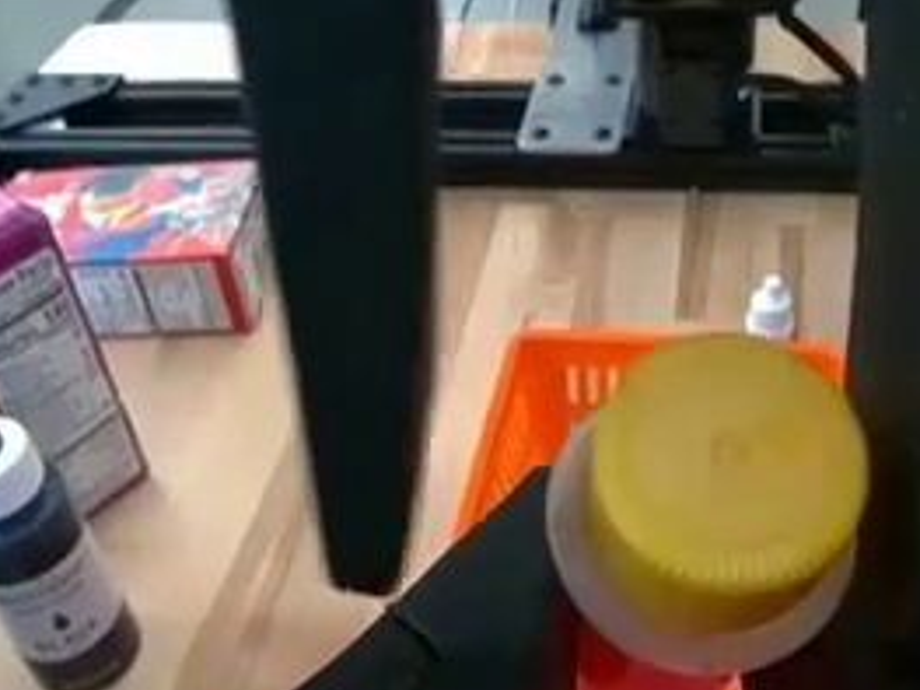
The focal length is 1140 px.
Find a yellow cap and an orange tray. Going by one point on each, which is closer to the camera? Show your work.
Yellow cap: at (725, 436), depth ≈ 6.6 cm
Orange tray: at (561, 369), depth ≈ 38.8 cm
Depths: 6.6 < 38.8
Closer to the camera: yellow cap
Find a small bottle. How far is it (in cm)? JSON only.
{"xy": [19, 534], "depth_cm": 31.1}
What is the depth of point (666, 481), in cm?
6.6
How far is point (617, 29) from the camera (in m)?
0.632
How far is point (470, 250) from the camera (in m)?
0.524
